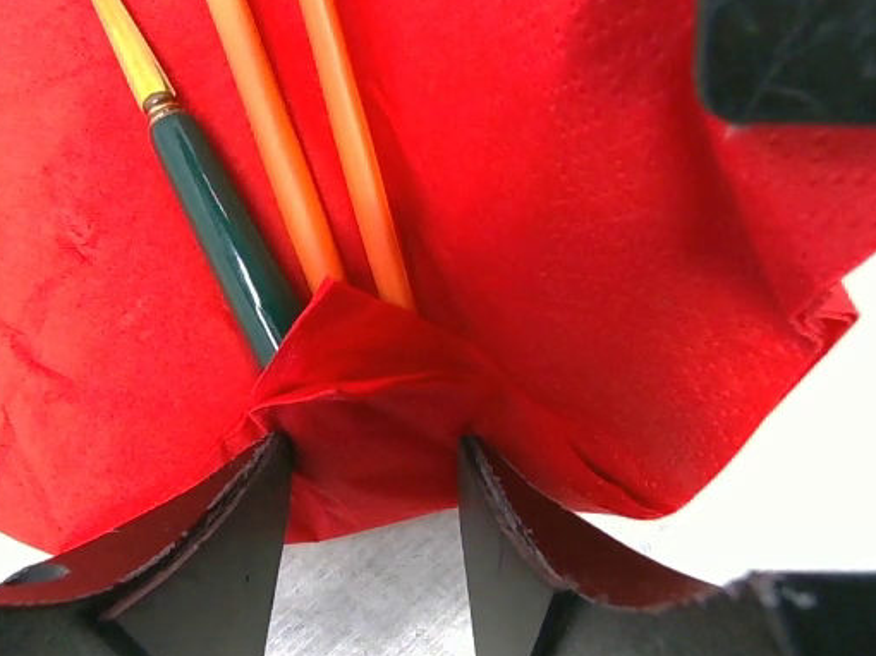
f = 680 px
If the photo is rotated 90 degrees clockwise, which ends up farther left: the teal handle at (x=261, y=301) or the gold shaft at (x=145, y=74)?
the teal handle
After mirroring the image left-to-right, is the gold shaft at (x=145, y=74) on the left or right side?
right
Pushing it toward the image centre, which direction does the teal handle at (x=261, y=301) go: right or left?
right
